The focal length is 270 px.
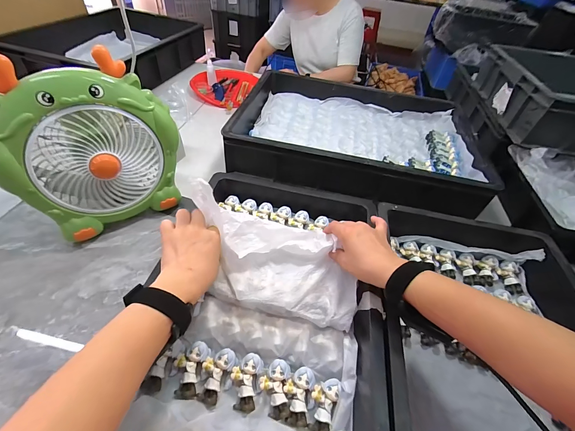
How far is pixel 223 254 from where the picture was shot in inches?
16.23

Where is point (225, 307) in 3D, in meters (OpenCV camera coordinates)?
(-0.092, 0.135, 0.398)

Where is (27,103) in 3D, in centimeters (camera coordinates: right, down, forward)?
(-33.0, -14.2, 34.3)

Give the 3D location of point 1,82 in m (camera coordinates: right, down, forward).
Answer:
(-0.352, -0.163, 0.332)

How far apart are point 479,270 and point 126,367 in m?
0.547

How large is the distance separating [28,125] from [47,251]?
0.225 meters

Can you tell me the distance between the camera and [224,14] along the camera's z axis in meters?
2.033

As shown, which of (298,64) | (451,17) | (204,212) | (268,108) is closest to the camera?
(204,212)

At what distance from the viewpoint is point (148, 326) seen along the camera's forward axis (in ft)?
0.820

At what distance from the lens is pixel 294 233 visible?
431mm

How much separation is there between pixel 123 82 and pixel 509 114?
809 mm

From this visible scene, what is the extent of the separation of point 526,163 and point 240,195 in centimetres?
61.8

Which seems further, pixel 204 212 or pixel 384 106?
pixel 384 106

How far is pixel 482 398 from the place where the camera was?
0.360 m

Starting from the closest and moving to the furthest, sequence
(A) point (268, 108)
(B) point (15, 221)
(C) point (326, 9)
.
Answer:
(B) point (15, 221) < (A) point (268, 108) < (C) point (326, 9)

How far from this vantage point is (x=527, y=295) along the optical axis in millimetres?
439

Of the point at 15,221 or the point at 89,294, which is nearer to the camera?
the point at 89,294

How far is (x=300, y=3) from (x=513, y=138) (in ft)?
2.940

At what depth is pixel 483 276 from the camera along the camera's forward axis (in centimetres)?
47.7

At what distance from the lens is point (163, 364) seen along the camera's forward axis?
34.4cm

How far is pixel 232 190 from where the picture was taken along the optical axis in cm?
51.9

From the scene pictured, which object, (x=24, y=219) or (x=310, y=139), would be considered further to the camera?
(x=310, y=139)

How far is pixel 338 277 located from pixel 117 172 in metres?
0.393
